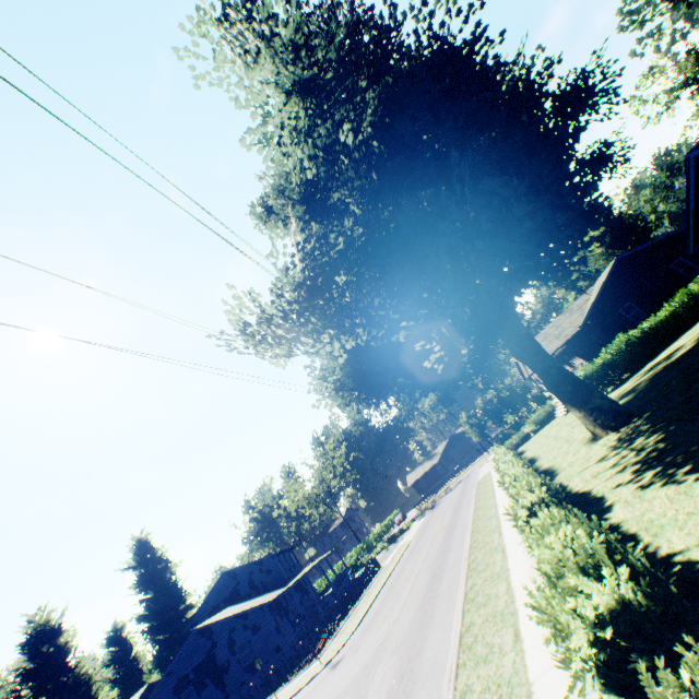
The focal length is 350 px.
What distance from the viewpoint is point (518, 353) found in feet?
59.5

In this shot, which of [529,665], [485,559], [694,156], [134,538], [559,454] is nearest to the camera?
[529,665]

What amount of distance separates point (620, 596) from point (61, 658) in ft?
136

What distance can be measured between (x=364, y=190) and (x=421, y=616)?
16.4 m

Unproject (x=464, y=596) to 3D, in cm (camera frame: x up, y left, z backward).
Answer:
(-844, -393, -1192)

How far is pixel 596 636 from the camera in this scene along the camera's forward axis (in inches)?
178

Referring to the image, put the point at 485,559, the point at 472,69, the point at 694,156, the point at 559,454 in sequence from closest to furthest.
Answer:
the point at 694,156 → the point at 485,559 → the point at 472,69 → the point at 559,454

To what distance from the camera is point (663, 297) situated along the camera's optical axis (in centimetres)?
2734

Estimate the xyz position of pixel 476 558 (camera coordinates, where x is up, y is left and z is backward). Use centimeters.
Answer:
(-868, -528, -1451)

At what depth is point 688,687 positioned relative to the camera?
3365 mm

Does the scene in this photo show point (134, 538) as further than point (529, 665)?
Yes

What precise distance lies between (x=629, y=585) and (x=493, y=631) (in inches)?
213

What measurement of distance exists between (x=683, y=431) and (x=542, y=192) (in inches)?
373

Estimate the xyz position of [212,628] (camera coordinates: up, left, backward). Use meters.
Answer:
(-23.65, 11.62, -29.62)

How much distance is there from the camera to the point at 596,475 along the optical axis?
41.8 ft

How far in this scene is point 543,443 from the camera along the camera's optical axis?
87.6 feet

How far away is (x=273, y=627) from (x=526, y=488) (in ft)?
94.7

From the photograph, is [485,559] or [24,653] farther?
[24,653]

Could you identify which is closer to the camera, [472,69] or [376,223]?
[376,223]

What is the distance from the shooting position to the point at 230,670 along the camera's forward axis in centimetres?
2834

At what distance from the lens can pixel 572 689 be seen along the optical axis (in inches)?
198

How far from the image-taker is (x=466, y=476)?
50656 mm

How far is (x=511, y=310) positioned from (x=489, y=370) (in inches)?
421
